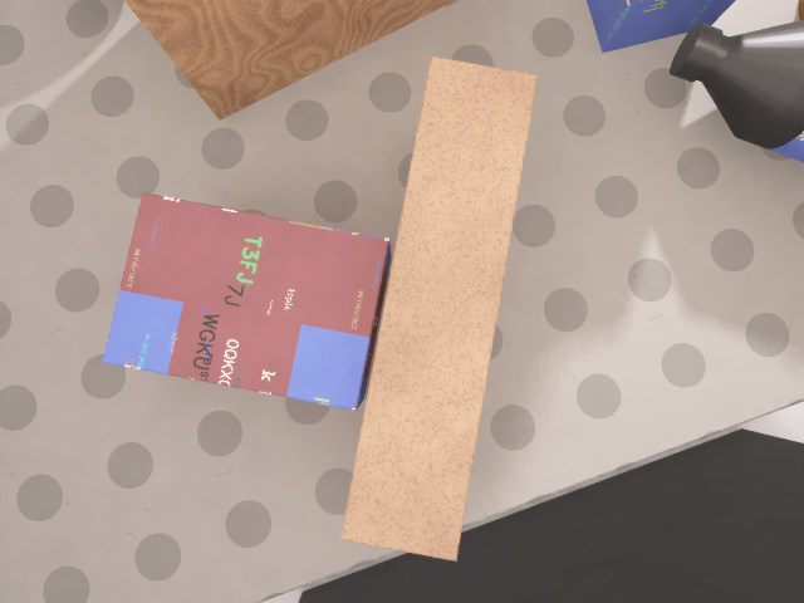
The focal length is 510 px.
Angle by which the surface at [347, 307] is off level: 0 deg
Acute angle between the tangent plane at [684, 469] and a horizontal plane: 90 deg
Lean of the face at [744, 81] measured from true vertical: 33 deg
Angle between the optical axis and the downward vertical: 5 deg
